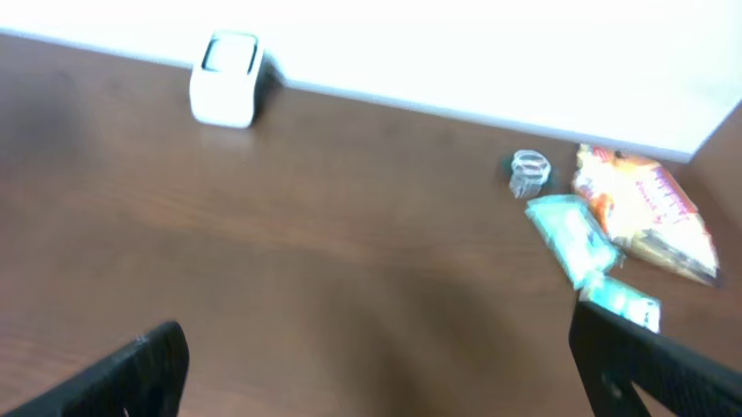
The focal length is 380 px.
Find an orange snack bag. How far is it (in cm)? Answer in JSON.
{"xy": [645, 212], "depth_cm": 50.6}
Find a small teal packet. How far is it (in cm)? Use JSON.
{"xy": [606, 291], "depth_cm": 41.2}
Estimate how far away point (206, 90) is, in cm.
52.7
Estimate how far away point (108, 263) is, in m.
0.378
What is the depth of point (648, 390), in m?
0.069
